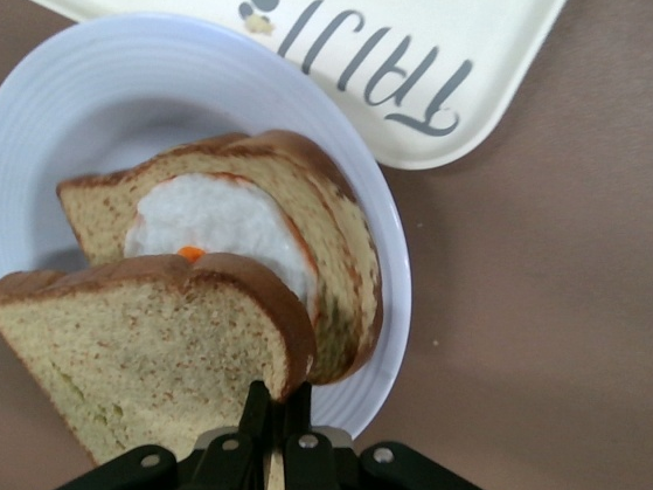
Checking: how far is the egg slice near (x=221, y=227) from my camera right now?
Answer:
approx. 16.5 cm
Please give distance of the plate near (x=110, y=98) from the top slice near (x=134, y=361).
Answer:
approx. 10.0 cm
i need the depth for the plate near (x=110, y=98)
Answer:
approx. 16.8 cm
